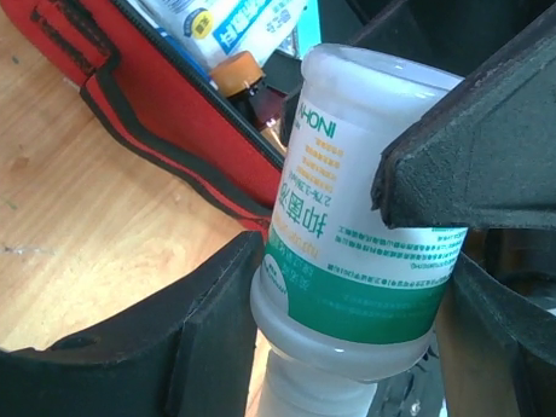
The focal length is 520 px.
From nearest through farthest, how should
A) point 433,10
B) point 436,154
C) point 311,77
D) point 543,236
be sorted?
point 436,154, point 311,77, point 433,10, point 543,236

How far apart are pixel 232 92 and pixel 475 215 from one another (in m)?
0.238

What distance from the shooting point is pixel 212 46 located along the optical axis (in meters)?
0.315

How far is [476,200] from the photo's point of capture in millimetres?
85

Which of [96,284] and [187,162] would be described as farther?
[96,284]

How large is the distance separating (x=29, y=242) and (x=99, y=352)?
22.7 cm

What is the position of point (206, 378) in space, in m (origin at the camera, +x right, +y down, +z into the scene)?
(-0.011, 0.027, 0.086)

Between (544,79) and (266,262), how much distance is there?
69mm

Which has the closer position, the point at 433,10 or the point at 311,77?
the point at 311,77

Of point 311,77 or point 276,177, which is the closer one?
point 311,77

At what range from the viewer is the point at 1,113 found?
27.1 centimetres

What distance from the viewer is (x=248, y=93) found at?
0.310m

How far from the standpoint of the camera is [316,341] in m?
0.111

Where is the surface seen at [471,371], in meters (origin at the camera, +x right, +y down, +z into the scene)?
(0.033, 0.028, 0.086)

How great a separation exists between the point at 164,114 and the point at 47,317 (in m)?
0.116

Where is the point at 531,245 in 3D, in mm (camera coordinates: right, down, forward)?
(181, 27, 354)

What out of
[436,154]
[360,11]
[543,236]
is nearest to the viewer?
[436,154]

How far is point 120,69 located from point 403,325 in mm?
191

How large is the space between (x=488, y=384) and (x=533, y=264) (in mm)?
309

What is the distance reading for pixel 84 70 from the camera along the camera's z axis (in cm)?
26.4

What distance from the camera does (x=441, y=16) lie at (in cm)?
13.8

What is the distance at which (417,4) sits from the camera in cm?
13.4

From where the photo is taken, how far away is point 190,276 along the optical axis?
110mm
